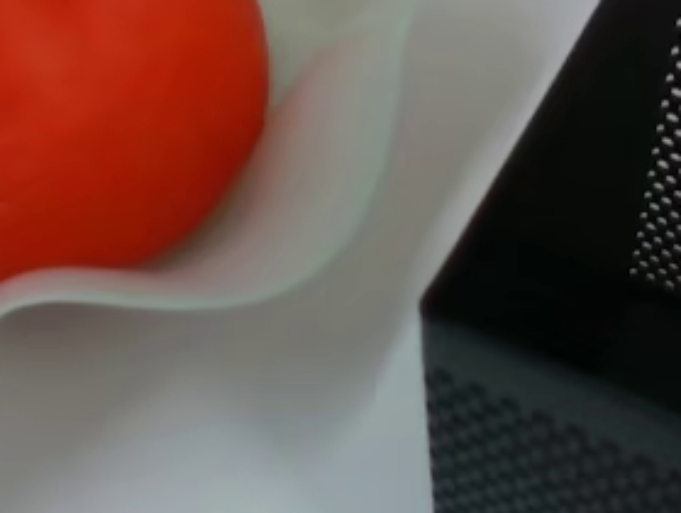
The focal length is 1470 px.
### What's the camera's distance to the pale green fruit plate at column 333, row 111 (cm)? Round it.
22 cm

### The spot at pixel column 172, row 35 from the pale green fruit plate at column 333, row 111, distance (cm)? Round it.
3 cm

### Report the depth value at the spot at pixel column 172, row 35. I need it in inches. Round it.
9 in

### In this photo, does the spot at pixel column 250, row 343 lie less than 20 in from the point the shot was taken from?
Yes

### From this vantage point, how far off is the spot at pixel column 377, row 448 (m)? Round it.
0.24 m

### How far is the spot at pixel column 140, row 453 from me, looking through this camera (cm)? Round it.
24 cm

